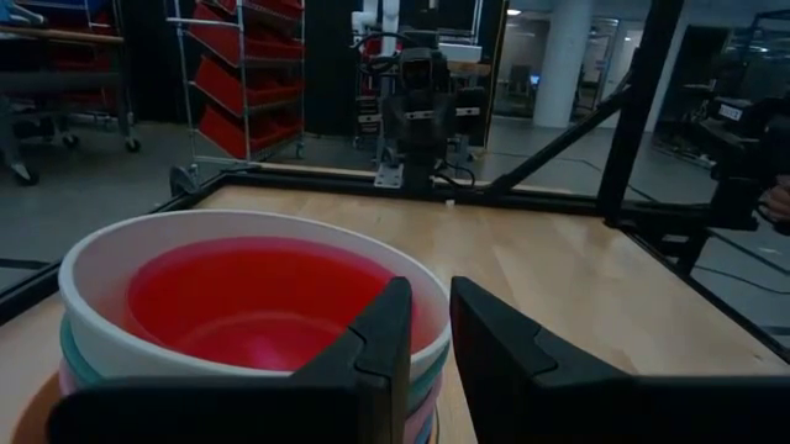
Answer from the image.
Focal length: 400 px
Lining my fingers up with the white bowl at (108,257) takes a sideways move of 124 millimetres left.
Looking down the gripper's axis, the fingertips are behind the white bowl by 45 millimetres.
